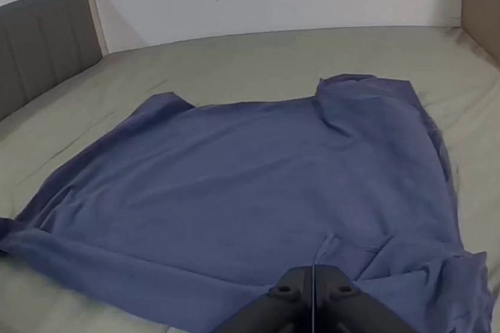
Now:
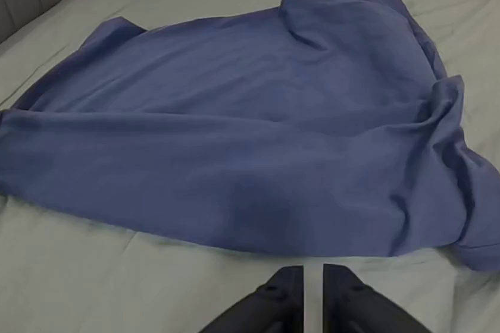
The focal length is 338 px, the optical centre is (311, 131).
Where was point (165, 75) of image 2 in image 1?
[217, 150]
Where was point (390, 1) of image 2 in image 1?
[405, 95]
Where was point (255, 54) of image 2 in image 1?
[293, 138]
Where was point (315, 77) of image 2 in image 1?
[344, 160]
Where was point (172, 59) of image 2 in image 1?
[222, 136]
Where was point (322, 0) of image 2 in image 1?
[350, 94]
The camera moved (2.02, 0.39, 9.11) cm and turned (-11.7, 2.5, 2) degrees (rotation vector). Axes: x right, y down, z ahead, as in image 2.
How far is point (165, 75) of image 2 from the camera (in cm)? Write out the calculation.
Same point in image 1: (217, 150)
Lens distortion: too large to triangulate
Depth by eye: about 40.2 cm
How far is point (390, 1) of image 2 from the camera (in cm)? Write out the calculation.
Same point in image 1: (405, 95)
Lens distortion: too large to triangulate
Depth by eye: about 43.0 cm
